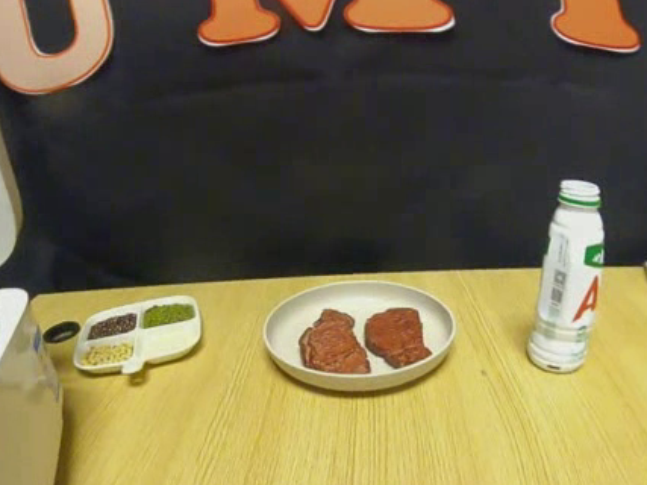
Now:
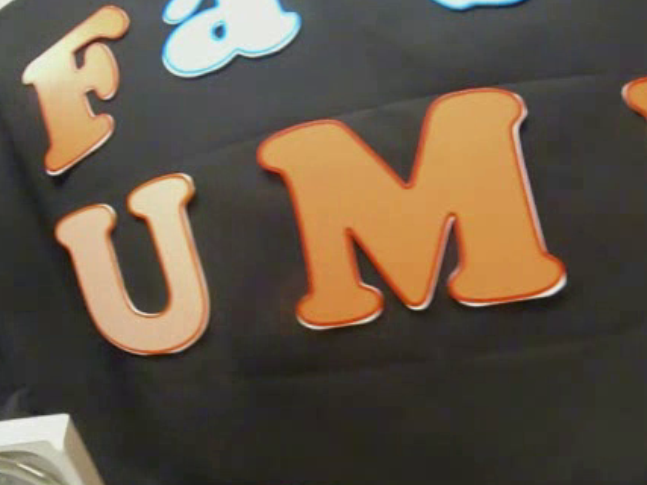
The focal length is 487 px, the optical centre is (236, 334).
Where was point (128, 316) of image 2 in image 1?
[31, 58]
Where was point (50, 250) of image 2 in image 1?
out of view
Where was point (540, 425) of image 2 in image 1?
[435, 154]
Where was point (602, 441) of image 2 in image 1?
[500, 180]
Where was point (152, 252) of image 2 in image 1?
[63, 1]
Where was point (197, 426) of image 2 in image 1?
[94, 170]
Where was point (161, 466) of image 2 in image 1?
[57, 222]
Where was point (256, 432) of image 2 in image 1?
[152, 167]
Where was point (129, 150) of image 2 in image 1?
out of view
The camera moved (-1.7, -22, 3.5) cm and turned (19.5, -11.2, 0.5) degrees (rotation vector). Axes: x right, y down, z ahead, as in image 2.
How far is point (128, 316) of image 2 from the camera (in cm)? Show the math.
In image 1: (31, 58)
Lens distortion: too large to triangulate
Estimated depth ~ 82.8 cm
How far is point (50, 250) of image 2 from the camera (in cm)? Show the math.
In image 1: out of view, so can't triangulate
Estimated depth ~ 89.0 cm
